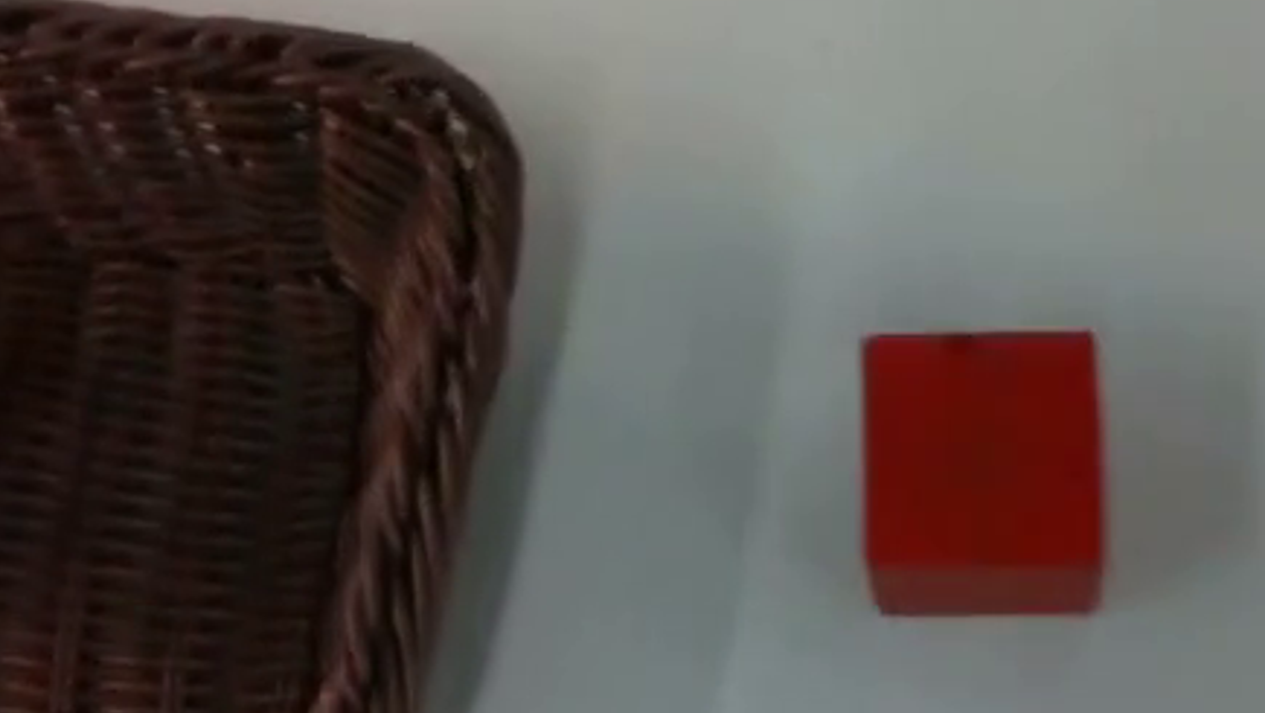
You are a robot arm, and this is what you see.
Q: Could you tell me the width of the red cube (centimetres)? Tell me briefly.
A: Close to 5 cm.
